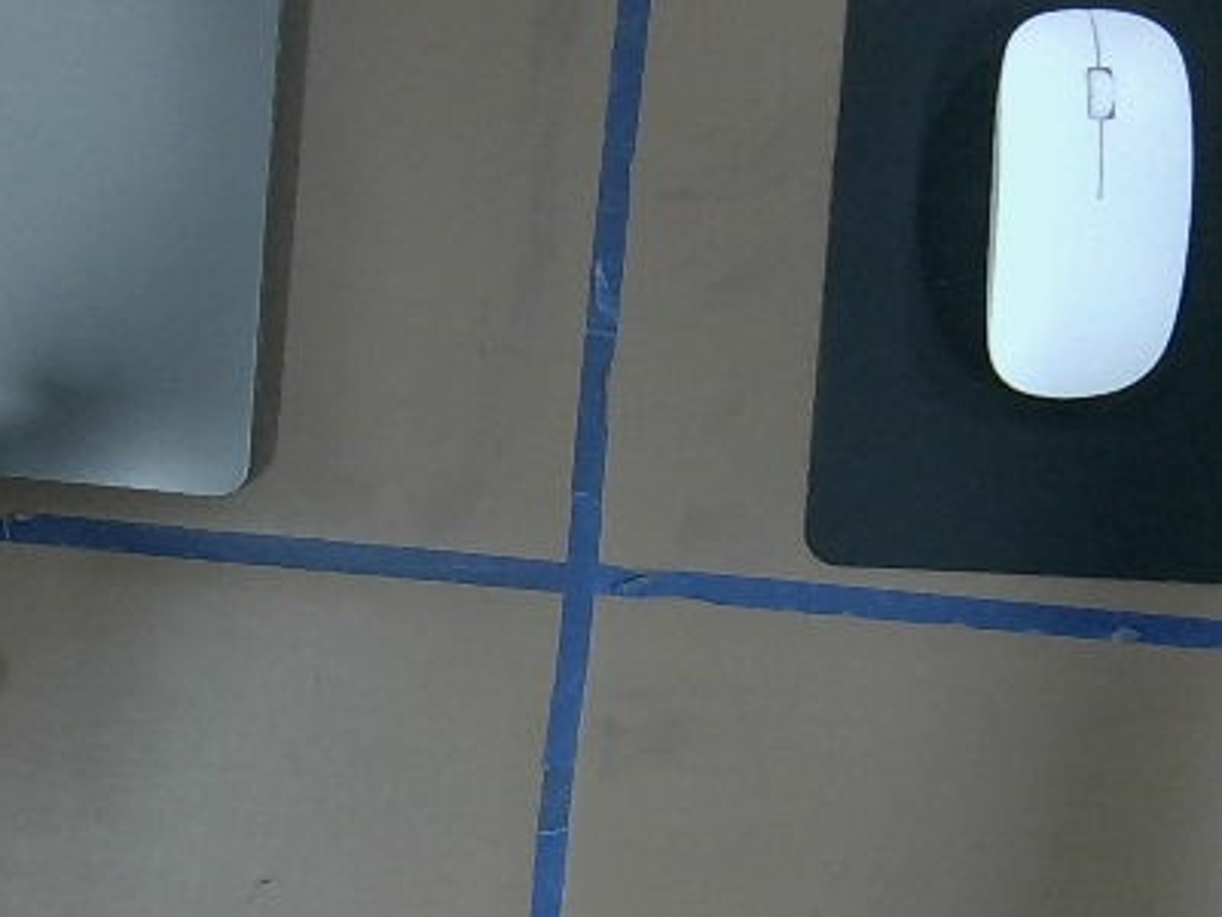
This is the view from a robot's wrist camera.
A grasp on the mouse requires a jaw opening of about 5.8 cm.
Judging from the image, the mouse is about 11.3 cm long.
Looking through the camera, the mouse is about 41.5 cm away.
